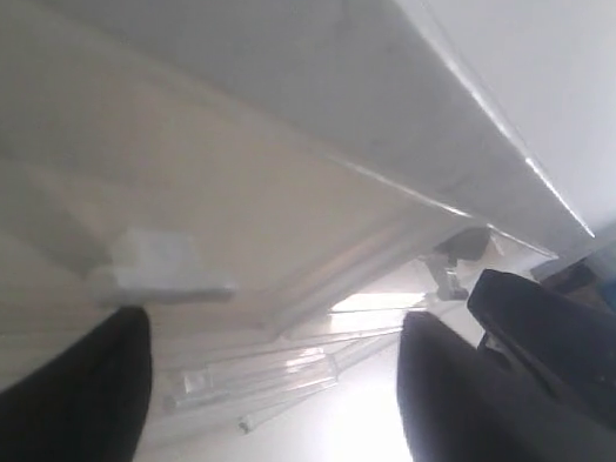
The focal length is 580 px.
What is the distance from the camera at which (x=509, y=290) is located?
27.0 cm

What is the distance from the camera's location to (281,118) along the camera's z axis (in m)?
0.07

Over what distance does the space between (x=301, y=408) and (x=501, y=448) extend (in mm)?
388

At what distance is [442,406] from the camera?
3.86 inches

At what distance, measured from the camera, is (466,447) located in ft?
0.29

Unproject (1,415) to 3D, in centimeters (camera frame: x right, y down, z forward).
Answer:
(-3.8, 2.3, 7.2)

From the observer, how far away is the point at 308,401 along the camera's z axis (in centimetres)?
46.0

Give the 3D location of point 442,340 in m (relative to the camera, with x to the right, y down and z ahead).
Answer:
(0.024, 0.019, 0.104)

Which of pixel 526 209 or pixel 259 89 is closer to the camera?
pixel 259 89

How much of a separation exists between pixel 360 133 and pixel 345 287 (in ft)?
0.34

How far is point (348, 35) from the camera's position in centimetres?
5.9

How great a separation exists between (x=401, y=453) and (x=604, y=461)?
50.1 cm

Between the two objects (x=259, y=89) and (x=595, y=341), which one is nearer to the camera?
(x=259, y=89)

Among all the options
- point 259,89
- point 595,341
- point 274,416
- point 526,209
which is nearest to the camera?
point 259,89

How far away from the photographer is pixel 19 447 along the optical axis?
65mm

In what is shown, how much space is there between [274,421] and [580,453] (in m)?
0.36

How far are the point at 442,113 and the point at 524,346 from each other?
21.0 centimetres

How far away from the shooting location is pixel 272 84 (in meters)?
0.06

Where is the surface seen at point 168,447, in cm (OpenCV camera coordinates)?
(-7.7, 11.9, 32.2)

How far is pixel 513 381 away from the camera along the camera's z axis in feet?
0.30

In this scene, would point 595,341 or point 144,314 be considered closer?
point 144,314

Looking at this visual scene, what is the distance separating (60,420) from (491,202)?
11.3 cm

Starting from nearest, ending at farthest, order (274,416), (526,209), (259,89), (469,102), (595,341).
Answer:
(259,89), (469,102), (526,209), (595,341), (274,416)
